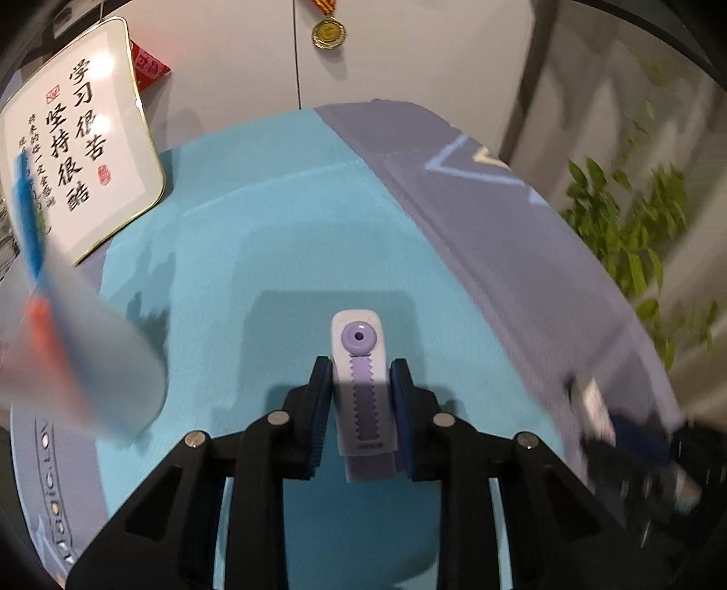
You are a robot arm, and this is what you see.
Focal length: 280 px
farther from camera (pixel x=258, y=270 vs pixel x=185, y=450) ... Pixel x=258, y=270
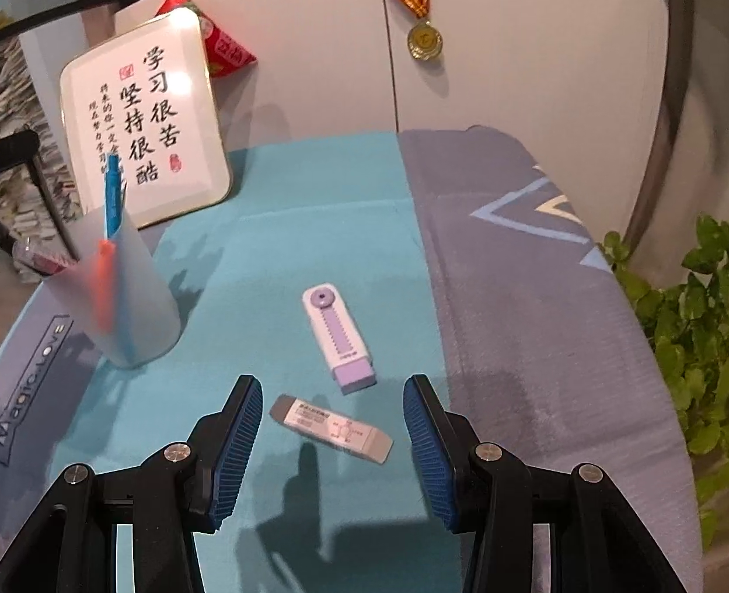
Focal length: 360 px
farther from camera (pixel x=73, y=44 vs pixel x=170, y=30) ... Pixel x=73, y=44
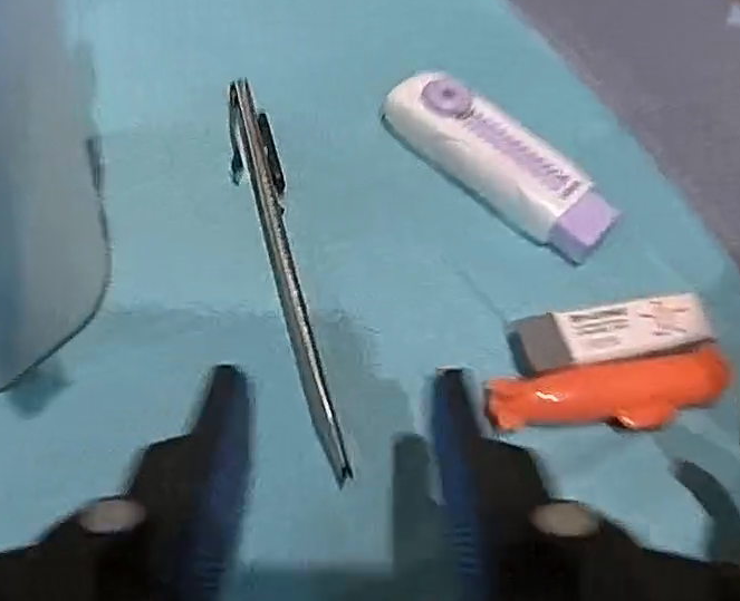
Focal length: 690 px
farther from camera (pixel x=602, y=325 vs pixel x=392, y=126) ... Pixel x=392, y=126
